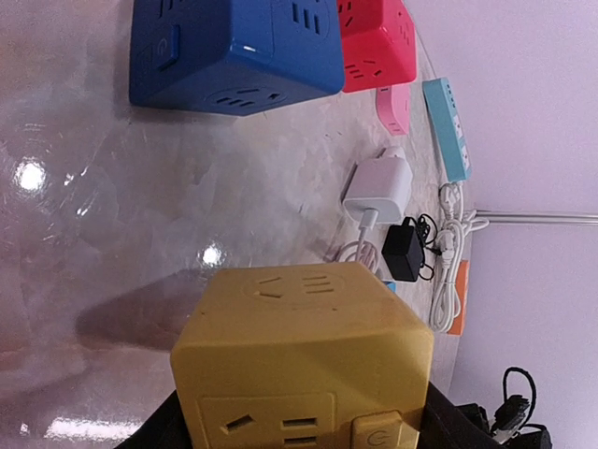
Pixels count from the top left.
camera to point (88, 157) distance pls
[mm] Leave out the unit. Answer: 96
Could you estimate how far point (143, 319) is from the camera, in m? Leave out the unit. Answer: 0.115
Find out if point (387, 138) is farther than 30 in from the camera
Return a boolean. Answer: False
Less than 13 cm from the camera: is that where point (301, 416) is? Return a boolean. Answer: True
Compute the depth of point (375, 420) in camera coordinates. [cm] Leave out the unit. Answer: 6.7
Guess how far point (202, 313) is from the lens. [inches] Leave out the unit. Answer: 3.1
